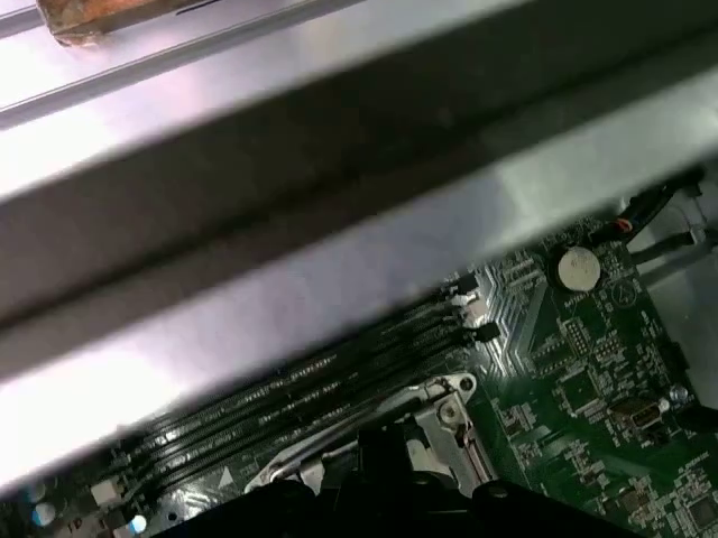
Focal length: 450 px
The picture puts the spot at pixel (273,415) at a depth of 17.5 cm.
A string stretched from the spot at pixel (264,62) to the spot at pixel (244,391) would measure 15.1 cm.
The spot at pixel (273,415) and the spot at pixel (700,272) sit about 21.8 cm from each other.
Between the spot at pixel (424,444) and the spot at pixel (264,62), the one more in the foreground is the spot at pixel (424,444).
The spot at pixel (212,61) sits 20.7 cm from the camera.
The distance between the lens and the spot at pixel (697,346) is 21.8 cm.
